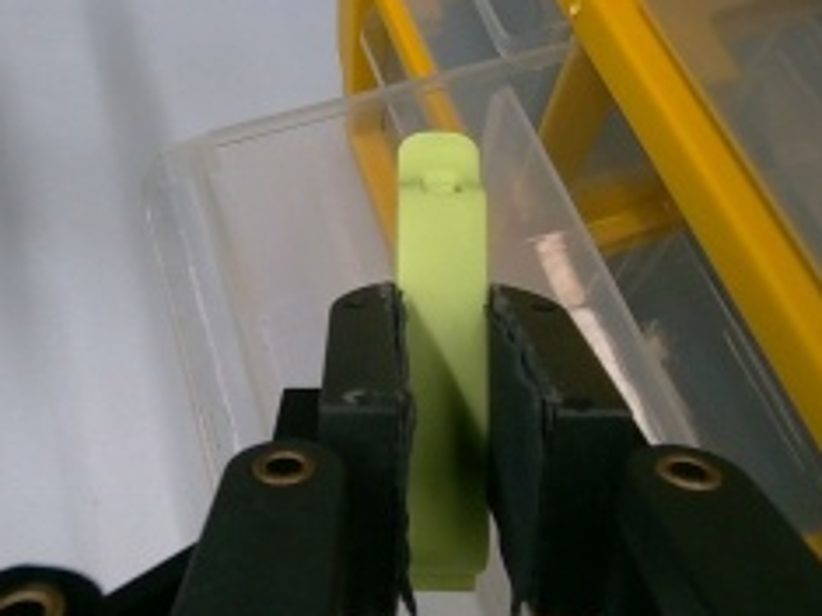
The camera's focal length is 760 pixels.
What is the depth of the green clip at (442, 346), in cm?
10.7
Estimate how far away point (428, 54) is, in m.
0.262
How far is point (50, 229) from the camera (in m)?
0.365
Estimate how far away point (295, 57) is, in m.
0.420
